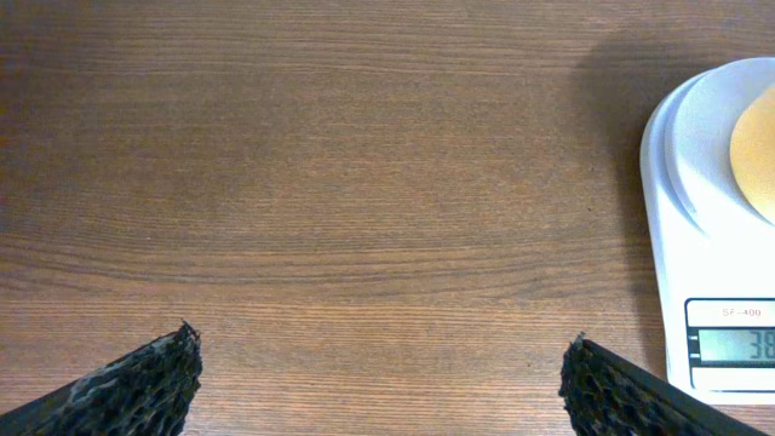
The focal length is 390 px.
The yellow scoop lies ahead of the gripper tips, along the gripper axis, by 13.9 centimeters.
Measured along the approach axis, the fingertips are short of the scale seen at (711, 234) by 14.2 centimeters.
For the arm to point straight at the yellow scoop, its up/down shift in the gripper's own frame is 1.3 centimeters up.
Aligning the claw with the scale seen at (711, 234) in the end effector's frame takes 20.1 centimeters right and 4.3 centimeters down.
